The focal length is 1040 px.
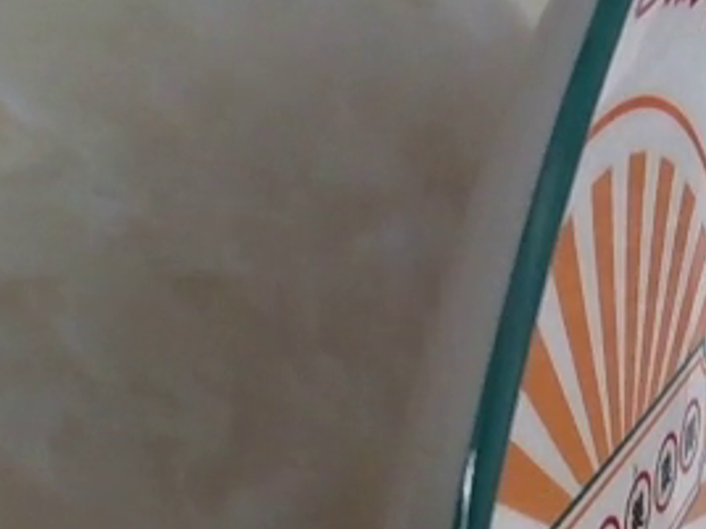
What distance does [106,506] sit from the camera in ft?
0.51

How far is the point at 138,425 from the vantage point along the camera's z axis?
16.1 centimetres

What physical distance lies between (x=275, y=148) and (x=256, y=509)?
0.206ft

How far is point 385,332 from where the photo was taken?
195mm

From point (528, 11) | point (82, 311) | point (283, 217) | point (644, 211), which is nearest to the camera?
point (644, 211)

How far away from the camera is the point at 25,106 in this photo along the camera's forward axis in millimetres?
157

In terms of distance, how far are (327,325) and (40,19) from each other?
7.0 cm

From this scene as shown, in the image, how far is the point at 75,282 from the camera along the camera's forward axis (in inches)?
6.21

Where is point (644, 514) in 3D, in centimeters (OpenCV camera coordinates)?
(4.3, 3.7, 15.1)

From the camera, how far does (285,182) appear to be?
0.18m

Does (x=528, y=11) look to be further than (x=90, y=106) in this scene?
Yes

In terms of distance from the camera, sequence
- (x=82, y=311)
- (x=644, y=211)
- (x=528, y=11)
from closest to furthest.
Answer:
(x=644, y=211)
(x=82, y=311)
(x=528, y=11)

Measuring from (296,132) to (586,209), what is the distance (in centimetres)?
8.0

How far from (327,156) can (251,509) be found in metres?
0.07

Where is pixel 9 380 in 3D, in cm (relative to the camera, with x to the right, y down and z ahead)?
(-5.0, 1.7, 14.9)

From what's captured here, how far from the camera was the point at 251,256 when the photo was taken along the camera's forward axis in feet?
0.59

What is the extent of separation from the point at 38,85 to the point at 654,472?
4.31 inches

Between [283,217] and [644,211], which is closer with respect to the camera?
[644,211]

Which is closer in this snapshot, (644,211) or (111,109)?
(644,211)

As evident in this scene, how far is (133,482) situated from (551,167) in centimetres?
11.1

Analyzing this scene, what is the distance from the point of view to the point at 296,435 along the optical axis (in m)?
0.18

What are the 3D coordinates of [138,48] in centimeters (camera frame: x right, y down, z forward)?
(-3.5, -3.5, 17.1)

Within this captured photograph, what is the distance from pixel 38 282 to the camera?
154mm
